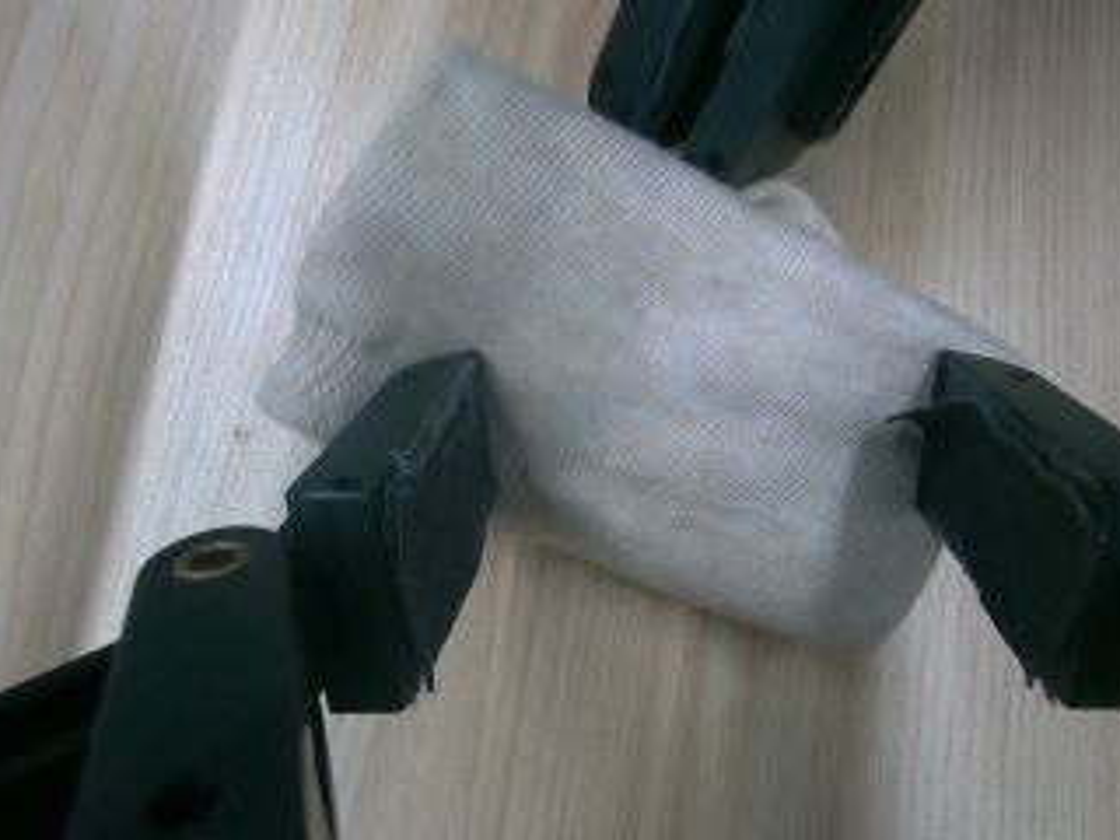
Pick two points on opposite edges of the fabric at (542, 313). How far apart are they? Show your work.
Actual size ≈ 8.0 cm
Opposite edges: (324, 221), (913, 471)
Apparent size = √((913 − 324)² + (471 − 221)²) = 640 px
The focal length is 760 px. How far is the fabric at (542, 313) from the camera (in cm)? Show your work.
Distance from the camera = focal length × actual size / apparent size = 760 × 8.0 / 640 = 9.5 cm
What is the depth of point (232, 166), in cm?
12.7
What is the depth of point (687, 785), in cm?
11.3
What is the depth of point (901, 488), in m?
0.10
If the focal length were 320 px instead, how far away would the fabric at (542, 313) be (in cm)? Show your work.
Distance from the camera = focal length × actual size / apparent size = 320 × 8.0 / 640 = 4.0 cm
